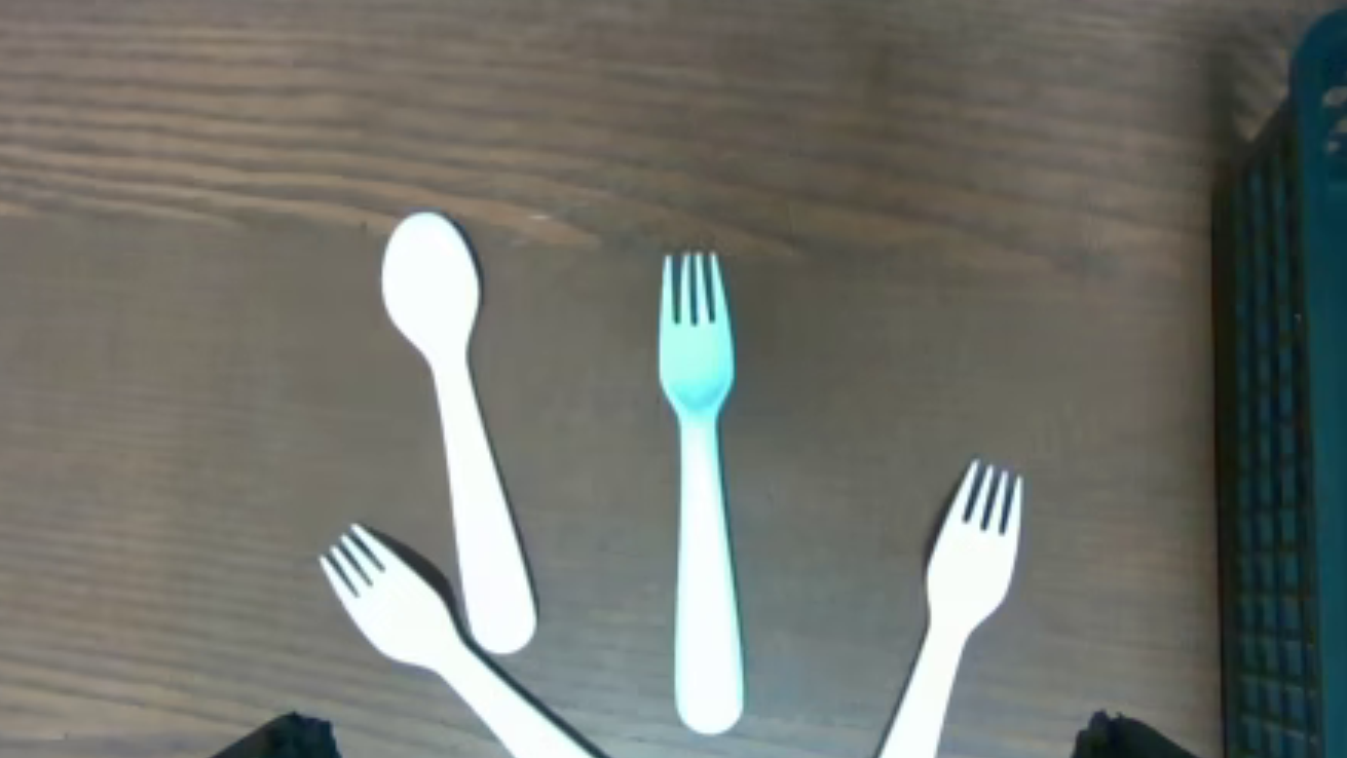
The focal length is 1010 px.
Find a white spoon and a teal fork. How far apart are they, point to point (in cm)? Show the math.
White spoon: pixel (429, 281), depth ≈ 36.0 cm
Teal fork: pixel (698, 343), depth ≈ 34.7 cm
Gap across the image ≈ 9.9 cm
Depth gap = 36.0 - 34.7 = 1.3 cm
Total distance = sqrt(gap across the image^2 + depth gap^2) = sqrt(9.9^2 + 1.3^2) = 10.0 cm
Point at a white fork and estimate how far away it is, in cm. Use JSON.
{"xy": [396, 605], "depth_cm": 33.7}
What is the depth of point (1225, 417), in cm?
33.0
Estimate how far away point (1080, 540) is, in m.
0.33
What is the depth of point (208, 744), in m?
0.34
